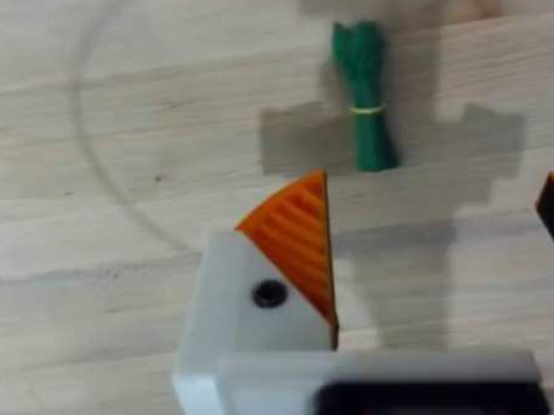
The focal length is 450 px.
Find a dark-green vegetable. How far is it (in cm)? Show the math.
Location: (363, 95)
Edge pixels: (355, 24), (372, 170)
Span in pixels = sqrt((372 - 355)^2 + (170 - 24)^2) = 147 px
Real span: about 9.6 cm
Depth = focal length * real span / span in pixels = 450 * 9.6 / 147 = 29.4 cm
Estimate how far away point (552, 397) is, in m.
0.361
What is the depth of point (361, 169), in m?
0.306
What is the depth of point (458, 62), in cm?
30.6
